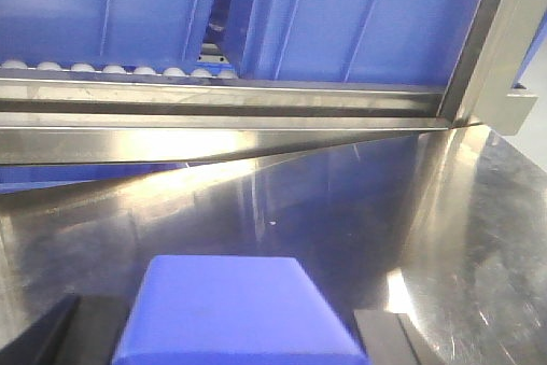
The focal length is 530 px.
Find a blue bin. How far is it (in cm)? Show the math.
Position in the image: (380, 38)
Opposite edges: (222, 39), (465, 39)
Span in the image = 465 - 222 = 243 px
Actual span ~ 29.3 cm
Distance from the camera = focal length * actual span / span in the image = 530 * 29.3 / 243 = 63.9 cm
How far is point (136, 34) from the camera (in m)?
0.59
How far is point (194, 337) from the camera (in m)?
0.09
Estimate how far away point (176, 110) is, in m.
0.58
